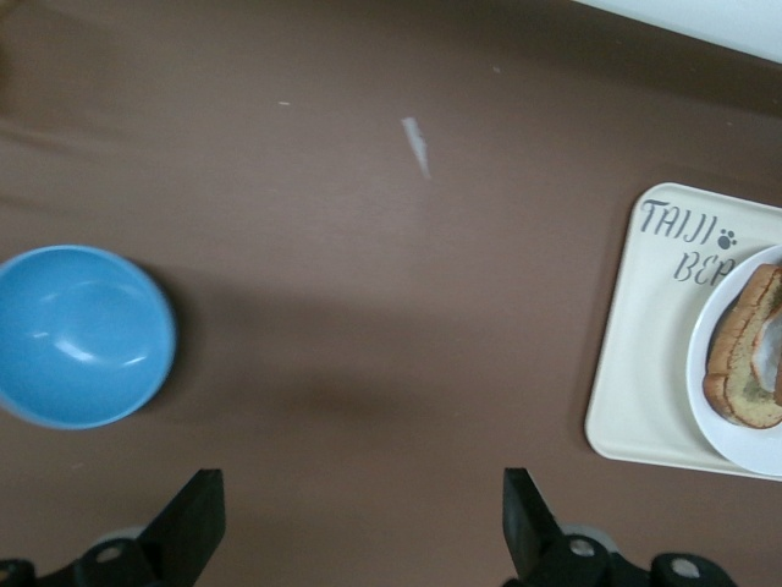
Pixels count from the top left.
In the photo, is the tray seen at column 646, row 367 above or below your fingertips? above
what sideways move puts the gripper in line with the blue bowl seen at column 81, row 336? left 240 mm
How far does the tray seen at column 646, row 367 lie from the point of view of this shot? 455 mm
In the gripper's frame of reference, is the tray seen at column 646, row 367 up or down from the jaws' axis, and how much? down 29 mm
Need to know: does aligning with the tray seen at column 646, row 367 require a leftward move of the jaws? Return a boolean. false
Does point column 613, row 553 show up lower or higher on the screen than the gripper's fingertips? lower
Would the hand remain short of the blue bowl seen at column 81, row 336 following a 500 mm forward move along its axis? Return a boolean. false
